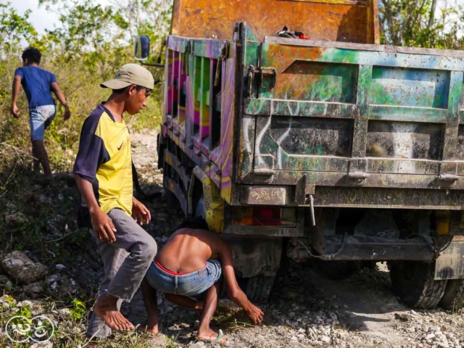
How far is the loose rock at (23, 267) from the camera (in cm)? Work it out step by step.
Edges: (4, 256), (41, 278)
True span ≈ 31.1 cm
Span in pixels = √((41 - 4)² + (278 - 256)²) = 43 px
Focal length ≈ 670 px
Depth = focal length · true span / span in pixels = 670 · 31.1 / 43 = 484.6 cm
